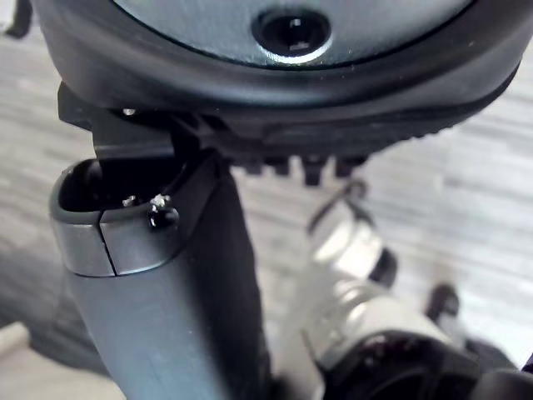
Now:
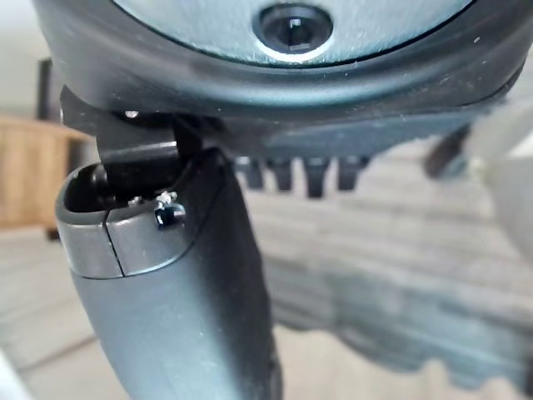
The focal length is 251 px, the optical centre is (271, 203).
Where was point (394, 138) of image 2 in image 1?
on the gripper
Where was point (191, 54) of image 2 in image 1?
moved
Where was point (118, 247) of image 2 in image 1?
moved
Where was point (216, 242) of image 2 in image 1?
on the gripper
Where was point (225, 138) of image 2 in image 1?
on the gripper
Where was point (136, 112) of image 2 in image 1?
moved
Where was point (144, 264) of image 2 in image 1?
moved
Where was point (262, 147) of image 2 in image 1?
on the gripper
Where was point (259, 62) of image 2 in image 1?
moved
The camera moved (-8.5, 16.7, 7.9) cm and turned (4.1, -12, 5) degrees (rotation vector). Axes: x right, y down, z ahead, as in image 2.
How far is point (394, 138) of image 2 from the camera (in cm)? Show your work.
In image 1: it moves with the camera, so can't triangulate
Depth ~ 6.7 cm
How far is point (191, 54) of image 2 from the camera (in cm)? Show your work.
In image 1: it moved, so can't triangulate
Depth ~ 4.4 cm
